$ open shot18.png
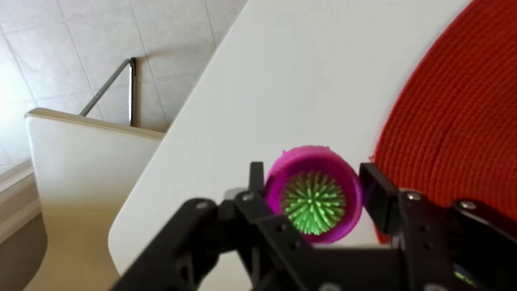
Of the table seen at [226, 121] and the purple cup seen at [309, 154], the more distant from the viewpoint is the table.
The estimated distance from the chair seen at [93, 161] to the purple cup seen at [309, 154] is 533 mm.
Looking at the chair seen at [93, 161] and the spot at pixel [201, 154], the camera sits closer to the spot at pixel [201, 154].
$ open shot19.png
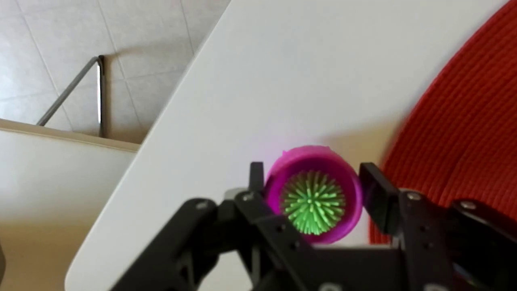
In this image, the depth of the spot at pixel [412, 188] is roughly 208 mm.
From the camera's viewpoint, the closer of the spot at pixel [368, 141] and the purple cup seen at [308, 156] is the purple cup seen at [308, 156].
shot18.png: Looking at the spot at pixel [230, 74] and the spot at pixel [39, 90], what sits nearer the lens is the spot at pixel [230, 74].
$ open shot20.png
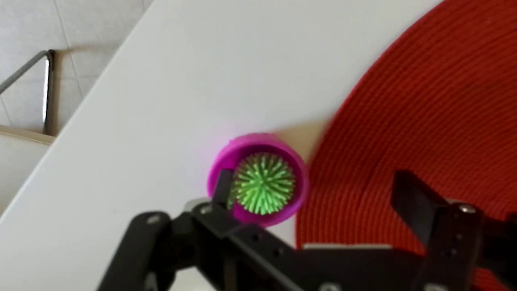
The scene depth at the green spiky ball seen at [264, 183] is 173 mm.
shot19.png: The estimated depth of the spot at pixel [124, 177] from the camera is 216 mm.
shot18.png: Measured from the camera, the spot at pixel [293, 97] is 231 mm away.
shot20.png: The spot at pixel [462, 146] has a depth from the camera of 210 mm.
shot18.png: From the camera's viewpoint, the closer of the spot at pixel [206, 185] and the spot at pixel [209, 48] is the spot at pixel [206, 185].
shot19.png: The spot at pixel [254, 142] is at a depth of 200 mm.
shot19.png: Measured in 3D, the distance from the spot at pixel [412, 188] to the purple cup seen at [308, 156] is 94 mm.
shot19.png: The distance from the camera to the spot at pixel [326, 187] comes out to 166 mm.
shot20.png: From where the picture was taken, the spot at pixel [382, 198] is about 220 mm away.
